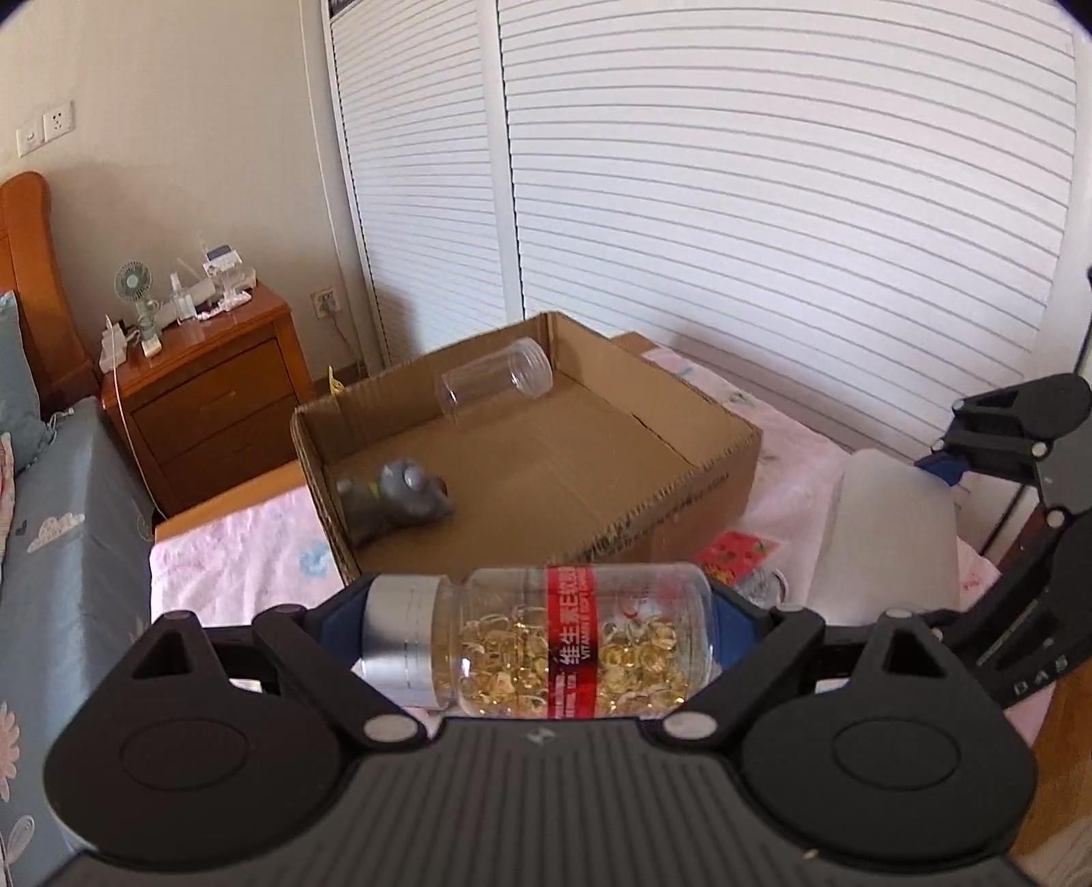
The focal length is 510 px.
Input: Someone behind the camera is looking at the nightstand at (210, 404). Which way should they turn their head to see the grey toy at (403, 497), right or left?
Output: Right.
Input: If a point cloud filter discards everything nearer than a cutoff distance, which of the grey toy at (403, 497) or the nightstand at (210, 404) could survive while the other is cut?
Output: The nightstand.
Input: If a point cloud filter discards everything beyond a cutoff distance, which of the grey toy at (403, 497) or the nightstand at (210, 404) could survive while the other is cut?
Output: The grey toy.
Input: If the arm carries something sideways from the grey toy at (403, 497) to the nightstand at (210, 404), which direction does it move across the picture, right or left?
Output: Left.
